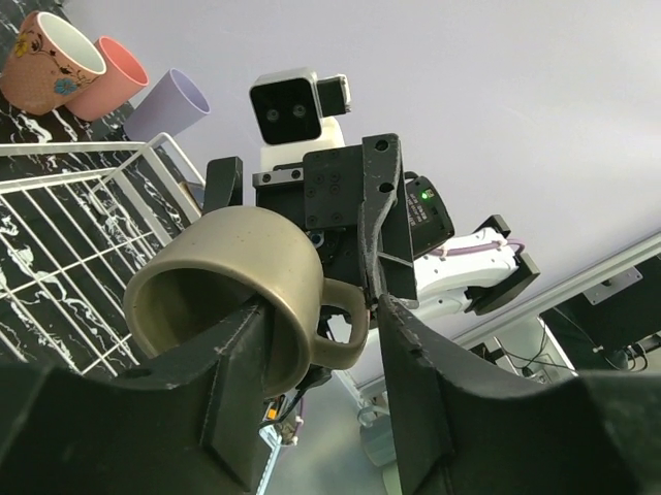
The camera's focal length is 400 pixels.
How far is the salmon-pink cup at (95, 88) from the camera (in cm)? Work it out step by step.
Real size ≈ 12.2 cm
Edge pixels: (72, 112), (131, 53)
Apparent size = √((131 − 72)² + (112 − 53)²) = 83 px
Depth = focal length × real size / apparent size = 400 × 12.2 / 83 = 58.8 cm
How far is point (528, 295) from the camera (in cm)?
81.3
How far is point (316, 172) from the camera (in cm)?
24.9
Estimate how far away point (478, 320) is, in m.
0.845
